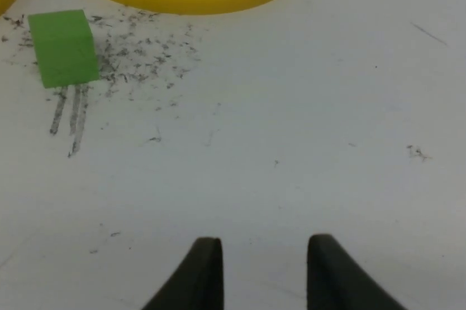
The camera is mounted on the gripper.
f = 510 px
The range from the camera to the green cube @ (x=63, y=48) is 299 mm.
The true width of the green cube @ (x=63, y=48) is 34 mm.
